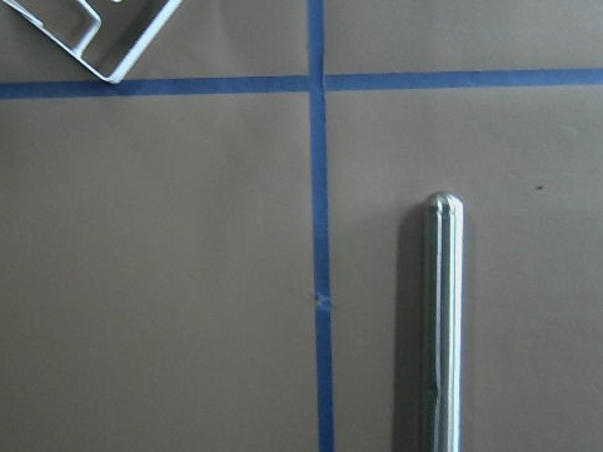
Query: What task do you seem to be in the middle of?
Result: The task isn't clear from this picture, which only shows a metal rod and part of a frame on a surface with blue lines.
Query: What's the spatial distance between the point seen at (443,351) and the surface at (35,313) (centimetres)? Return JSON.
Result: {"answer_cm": 24.8}
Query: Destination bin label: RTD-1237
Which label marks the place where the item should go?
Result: The item should go to the bin labelled RTD-1237.
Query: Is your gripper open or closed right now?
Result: I can't tell, because no gripper fingers can be clearly made out in this view.
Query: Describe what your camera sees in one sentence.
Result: A shiny metal rod with a rounded end lies on a grey-brown surface marked with crossing blue lines, and part of a light-coloured metallic-looking frame shows at the top left.
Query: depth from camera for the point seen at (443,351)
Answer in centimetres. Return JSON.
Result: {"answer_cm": 35.5}
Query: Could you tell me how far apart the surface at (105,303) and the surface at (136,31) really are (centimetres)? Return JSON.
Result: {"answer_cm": 16.4}
